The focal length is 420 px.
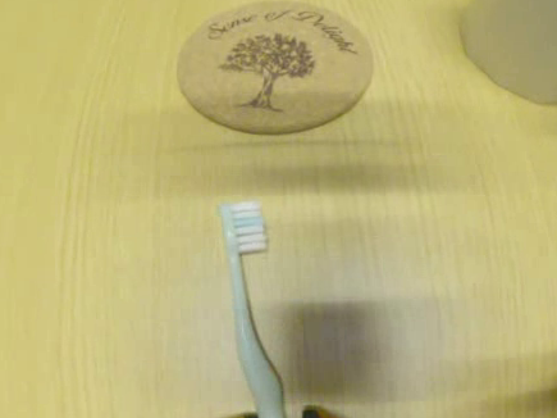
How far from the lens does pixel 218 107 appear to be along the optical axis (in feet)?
0.574

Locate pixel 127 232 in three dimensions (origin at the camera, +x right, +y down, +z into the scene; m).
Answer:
(-0.062, 0.010, 0.159)

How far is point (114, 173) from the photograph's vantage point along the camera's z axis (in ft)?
0.552

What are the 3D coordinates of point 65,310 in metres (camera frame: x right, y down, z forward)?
(-0.089, 0.046, 0.147)

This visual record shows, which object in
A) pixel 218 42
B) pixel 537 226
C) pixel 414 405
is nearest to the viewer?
pixel 414 405

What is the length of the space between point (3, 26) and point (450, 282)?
0.334 metres

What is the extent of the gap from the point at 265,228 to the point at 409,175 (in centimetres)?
6.6

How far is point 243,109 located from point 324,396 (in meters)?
0.138

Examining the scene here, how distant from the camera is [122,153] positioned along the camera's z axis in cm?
17.2

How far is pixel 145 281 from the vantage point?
0.497 ft

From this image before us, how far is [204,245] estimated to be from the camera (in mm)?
156

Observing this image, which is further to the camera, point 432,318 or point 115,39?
point 115,39

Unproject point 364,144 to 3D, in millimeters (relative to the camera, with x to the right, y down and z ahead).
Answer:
(37, -32, 170)

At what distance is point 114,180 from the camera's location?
167mm

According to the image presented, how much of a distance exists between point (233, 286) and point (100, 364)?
66 millimetres

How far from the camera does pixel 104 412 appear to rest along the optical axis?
0.133m

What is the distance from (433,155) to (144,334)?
0.484 ft

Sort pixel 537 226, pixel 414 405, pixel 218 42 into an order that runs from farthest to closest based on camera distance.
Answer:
pixel 218 42 → pixel 537 226 → pixel 414 405

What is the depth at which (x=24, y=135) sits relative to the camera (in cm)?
17.8

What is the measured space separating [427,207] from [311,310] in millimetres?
68

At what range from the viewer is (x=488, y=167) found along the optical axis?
166 mm

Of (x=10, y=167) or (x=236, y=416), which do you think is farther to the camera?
(x=10, y=167)

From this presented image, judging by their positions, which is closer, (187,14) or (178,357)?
(178,357)
